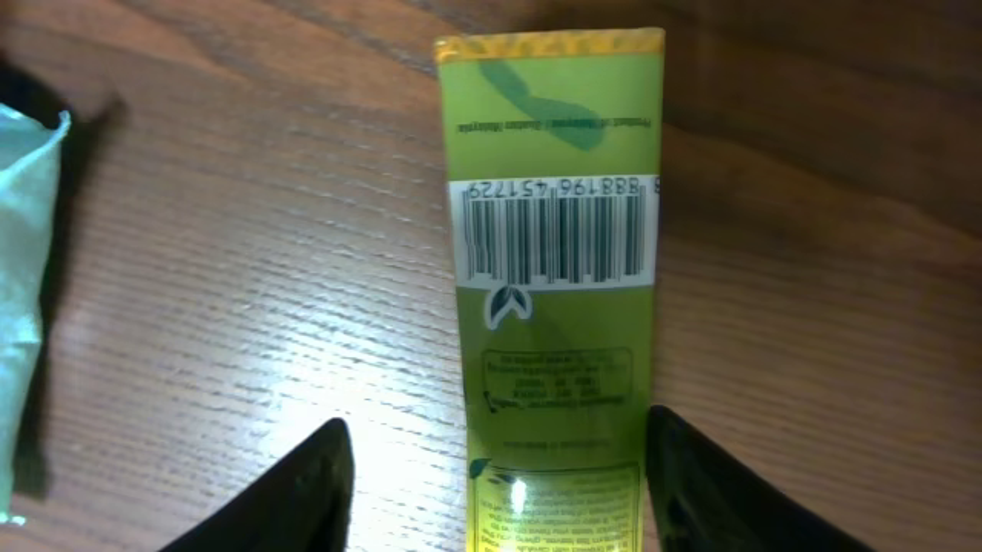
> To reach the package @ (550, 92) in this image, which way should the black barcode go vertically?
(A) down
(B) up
(B) up
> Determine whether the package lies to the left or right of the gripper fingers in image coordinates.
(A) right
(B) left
(A) right
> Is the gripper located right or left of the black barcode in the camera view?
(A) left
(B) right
(A) left
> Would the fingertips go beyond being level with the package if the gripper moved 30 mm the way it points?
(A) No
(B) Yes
(B) Yes
